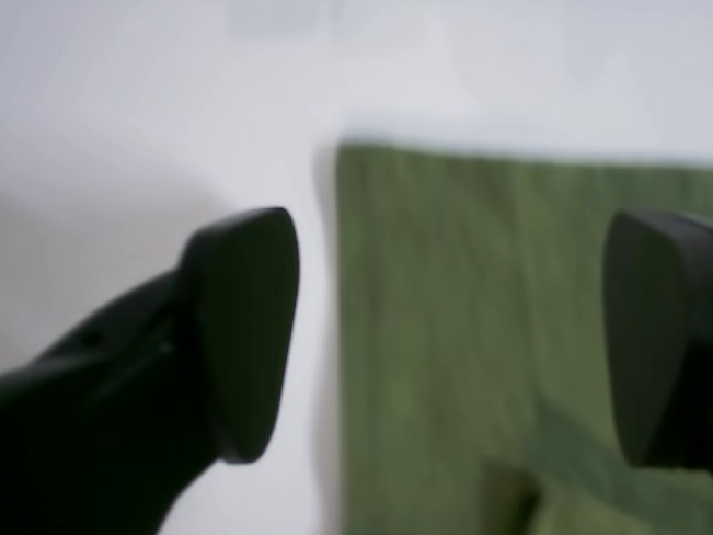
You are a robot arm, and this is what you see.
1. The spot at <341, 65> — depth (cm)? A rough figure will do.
~22 cm
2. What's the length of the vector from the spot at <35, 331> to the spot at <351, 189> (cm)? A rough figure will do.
~11 cm
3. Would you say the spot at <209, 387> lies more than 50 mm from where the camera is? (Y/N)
Y
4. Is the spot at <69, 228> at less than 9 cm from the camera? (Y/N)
N
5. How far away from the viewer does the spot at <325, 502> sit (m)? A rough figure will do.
~0.17 m
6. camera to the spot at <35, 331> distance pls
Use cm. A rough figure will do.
~20 cm
